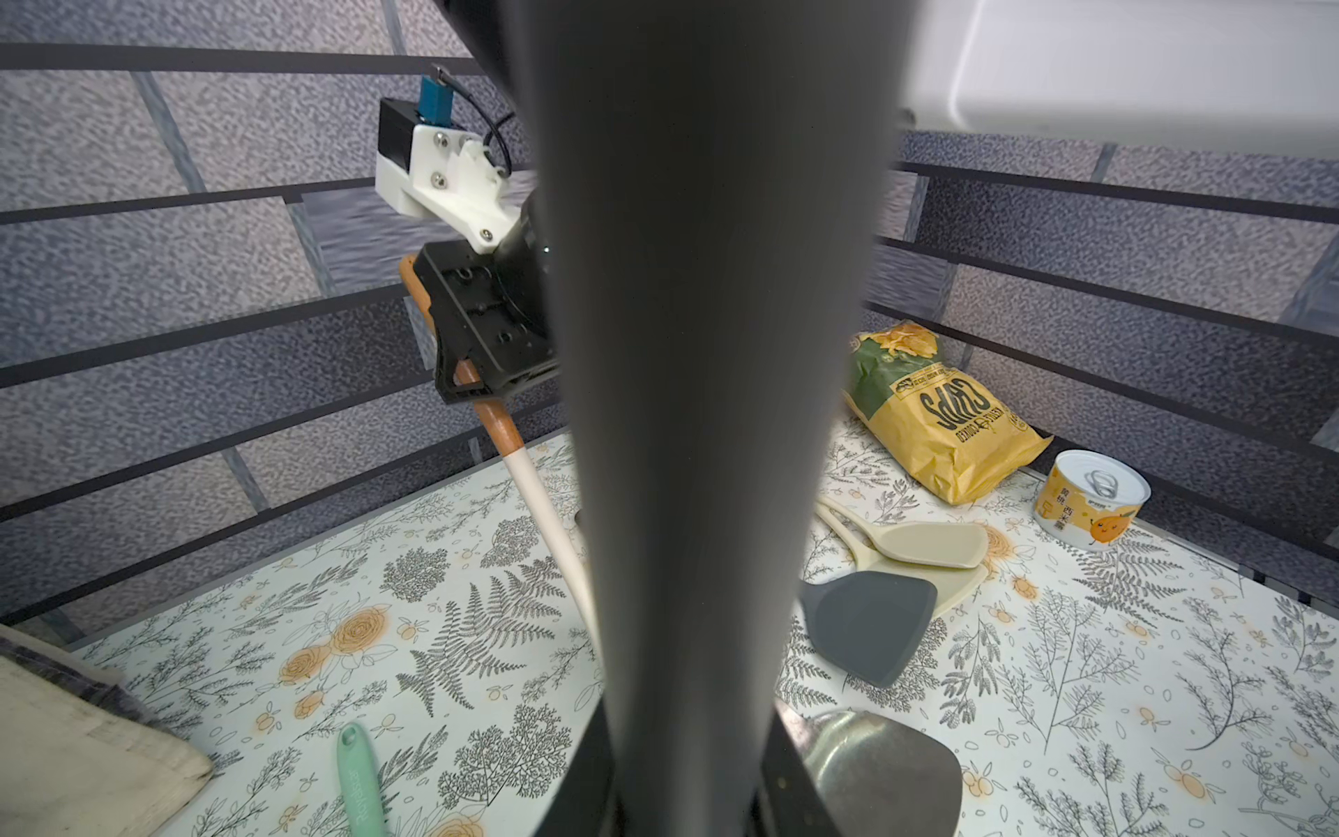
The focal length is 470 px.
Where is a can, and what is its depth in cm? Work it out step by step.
Pixel: (1095, 492)
Endpoints: (1070, 544), (1111, 458)
Apparent span = sqrt((1111 - 1070)^2 + (544 - 458)^2) = 95 px
Real span ≈ 9.1 cm
Depth = focal length * real span / apparent span = 470 * 9.1 / 95 = 45.0 cm
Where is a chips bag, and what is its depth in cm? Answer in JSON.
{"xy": [946, 428], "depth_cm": 54.3}
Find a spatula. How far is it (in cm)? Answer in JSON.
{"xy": [941, 545], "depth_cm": 44.1}
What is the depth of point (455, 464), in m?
0.591
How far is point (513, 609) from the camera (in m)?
0.415
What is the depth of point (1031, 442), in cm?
58.7
